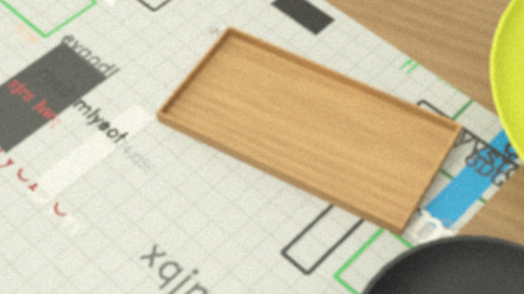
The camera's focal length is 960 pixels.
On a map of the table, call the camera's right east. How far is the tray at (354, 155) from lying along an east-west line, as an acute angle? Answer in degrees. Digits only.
32

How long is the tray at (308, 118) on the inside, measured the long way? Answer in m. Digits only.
0.172

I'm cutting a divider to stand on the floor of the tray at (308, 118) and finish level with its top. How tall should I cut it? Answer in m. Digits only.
0.009

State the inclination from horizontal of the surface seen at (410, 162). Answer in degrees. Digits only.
0

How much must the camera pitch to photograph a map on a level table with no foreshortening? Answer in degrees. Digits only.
35

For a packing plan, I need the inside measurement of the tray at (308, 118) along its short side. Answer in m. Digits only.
0.082

